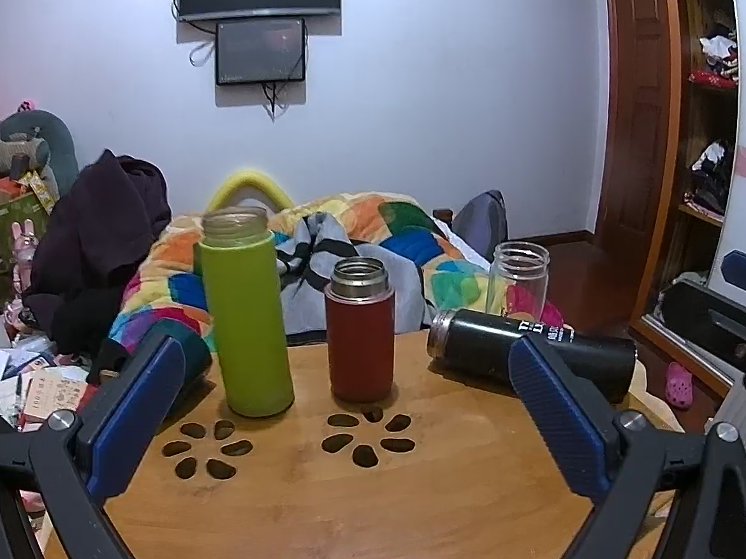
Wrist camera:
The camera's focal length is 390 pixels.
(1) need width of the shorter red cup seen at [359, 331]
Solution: 59 millimetres.
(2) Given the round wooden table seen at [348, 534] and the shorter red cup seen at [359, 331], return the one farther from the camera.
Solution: The shorter red cup.
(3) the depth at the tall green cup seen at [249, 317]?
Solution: 293 millimetres.
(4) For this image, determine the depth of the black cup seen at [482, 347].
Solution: 343 millimetres.
